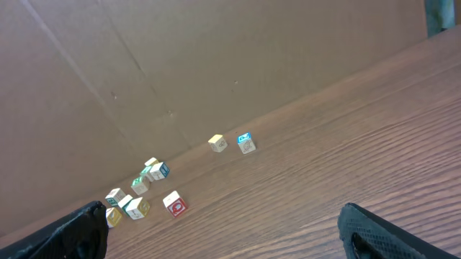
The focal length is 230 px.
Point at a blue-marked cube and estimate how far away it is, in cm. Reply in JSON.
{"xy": [160, 170], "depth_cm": 57.5}
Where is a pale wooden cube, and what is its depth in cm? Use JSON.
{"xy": [138, 208], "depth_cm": 46.7}
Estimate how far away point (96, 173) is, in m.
0.700
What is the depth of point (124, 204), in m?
0.495
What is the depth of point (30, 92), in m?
0.590
